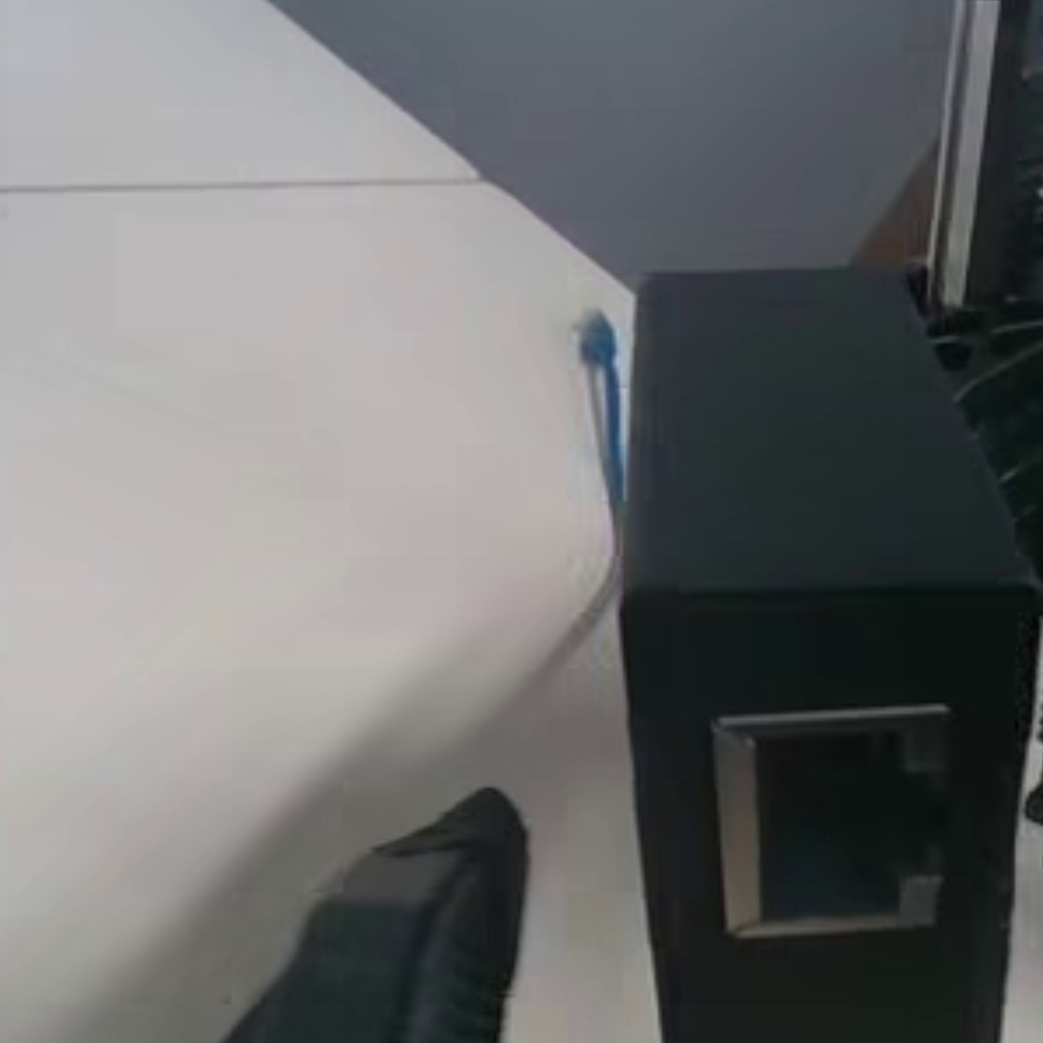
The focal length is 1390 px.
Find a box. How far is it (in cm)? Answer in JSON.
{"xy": [803, 792], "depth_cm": 8.7}
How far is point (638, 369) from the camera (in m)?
0.110
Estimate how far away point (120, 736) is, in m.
0.240
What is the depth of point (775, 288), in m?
0.121
